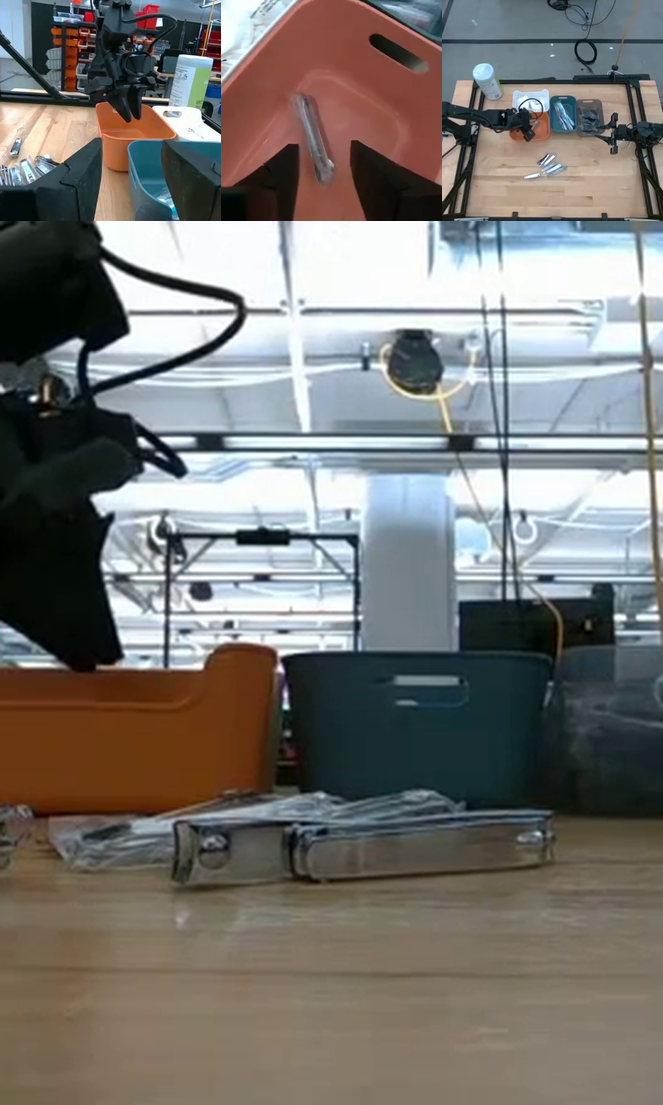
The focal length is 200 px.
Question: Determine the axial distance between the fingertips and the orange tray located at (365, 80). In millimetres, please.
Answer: 86

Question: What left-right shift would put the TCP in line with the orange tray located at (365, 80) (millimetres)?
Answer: right by 45

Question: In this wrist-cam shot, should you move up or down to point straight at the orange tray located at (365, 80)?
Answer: up

